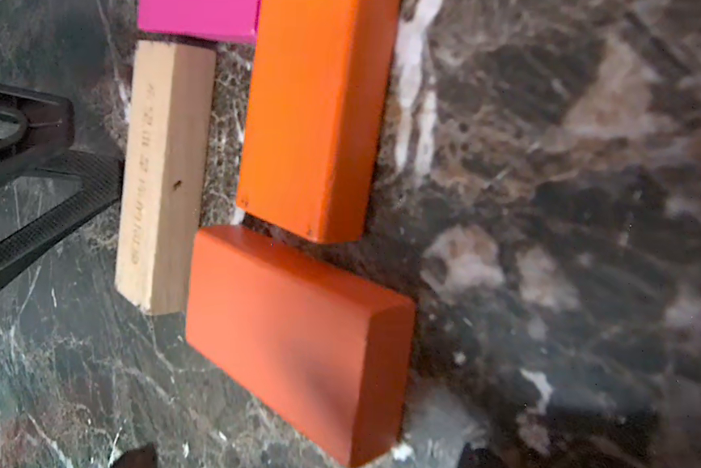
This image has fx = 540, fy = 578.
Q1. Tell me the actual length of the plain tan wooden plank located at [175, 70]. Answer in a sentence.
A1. The true length of the plain tan wooden plank located at [175, 70], not its pixel size, is 73mm.

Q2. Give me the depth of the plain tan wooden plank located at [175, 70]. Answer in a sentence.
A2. The camera sees the plain tan wooden plank located at [175, 70] at a depth of 152mm.

